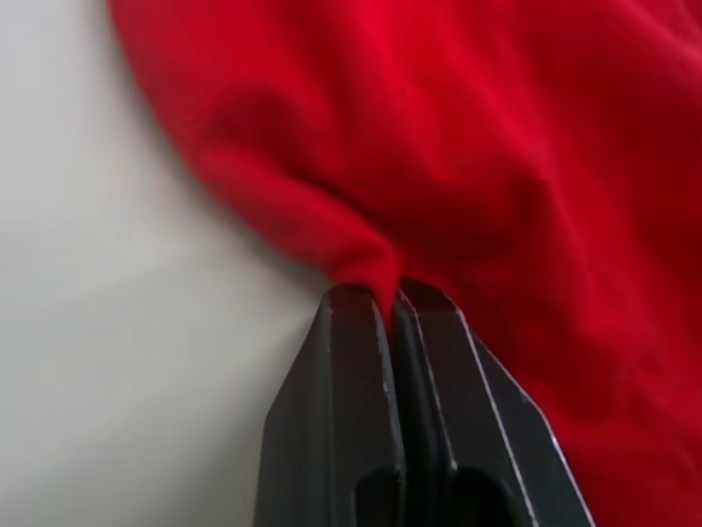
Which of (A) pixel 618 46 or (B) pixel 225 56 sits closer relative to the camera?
(B) pixel 225 56

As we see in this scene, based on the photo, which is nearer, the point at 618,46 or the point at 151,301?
the point at 151,301

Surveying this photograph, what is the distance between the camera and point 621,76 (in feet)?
0.378

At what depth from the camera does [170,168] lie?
82mm

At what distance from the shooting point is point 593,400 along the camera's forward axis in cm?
9.1

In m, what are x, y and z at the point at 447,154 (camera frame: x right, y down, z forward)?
(0.016, -0.018, 0.092)

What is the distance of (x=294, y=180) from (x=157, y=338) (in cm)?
3.2

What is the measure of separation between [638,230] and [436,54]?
0.054 meters

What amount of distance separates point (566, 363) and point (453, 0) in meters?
0.069

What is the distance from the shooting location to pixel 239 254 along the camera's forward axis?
85 mm

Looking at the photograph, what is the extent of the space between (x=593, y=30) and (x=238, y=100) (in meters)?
0.078

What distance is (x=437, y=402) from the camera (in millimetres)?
64

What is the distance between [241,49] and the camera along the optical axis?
85mm

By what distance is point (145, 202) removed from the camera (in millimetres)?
80

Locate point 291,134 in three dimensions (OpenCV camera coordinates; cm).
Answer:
(-0.9, -2.0, 8.7)

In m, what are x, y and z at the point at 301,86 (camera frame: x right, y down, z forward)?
(-0.008, -0.028, 0.087)

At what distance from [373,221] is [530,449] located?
4.3cm

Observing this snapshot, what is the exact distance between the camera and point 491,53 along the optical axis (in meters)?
0.108

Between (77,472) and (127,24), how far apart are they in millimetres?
65

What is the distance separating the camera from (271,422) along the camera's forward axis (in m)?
0.065

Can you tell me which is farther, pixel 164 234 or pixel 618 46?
pixel 618 46
